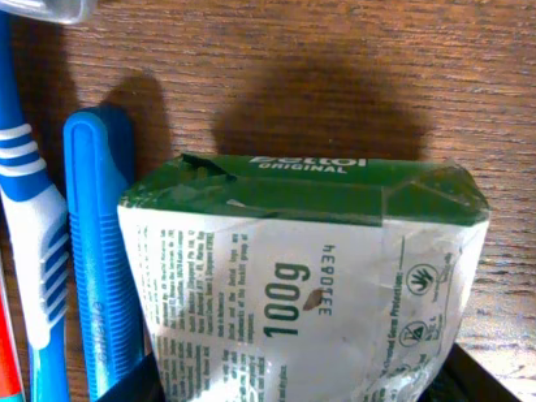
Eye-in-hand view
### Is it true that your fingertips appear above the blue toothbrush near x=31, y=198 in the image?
no

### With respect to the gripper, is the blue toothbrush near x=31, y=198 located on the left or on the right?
left

